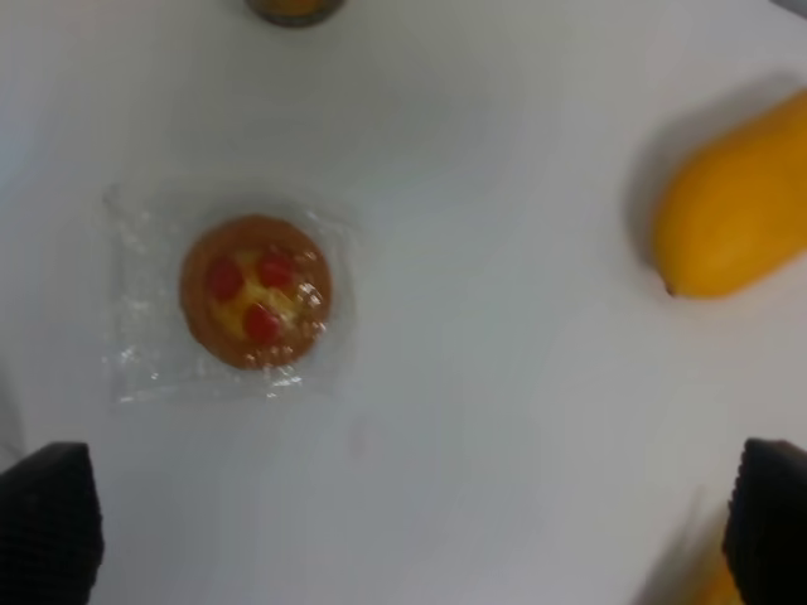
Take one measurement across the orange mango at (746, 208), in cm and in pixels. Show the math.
Actual size ≈ 6.1 cm
Endpoints: (711, 144), (779, 268)
Size in pixels = √((779 - 711)² + (268 - 144)²) = 141 px
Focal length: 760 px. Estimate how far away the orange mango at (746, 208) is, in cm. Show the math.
Depth = focal length · actual size / size in pixels = 760 · 6.1 / 141 = 32.9 cm
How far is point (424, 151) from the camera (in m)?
0.390
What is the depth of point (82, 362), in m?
0.377
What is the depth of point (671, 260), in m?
0.331
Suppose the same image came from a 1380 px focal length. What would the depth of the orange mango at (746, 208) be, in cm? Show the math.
Depth = focal length · actual size / size in pixels = 1380 · 6.1 / 141 = 59.7 cm
